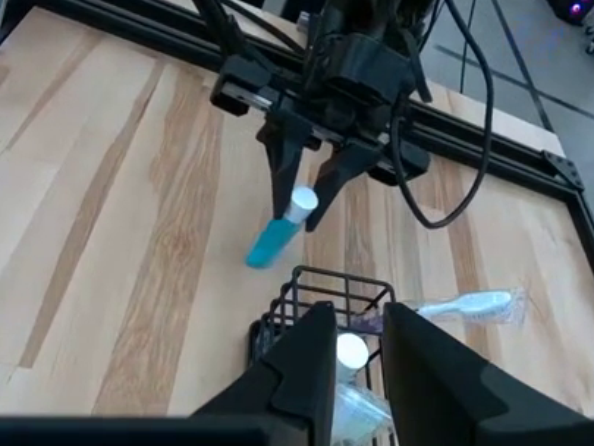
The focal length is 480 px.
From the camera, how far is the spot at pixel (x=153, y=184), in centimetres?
43.2 cm.
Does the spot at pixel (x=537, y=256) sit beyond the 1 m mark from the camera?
Nope.
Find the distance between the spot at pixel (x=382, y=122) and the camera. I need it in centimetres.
38.6 cm.
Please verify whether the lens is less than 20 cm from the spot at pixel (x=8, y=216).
Nope.
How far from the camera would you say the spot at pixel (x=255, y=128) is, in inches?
20.9 in.
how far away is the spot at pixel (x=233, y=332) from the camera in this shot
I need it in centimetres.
37.4 cm.
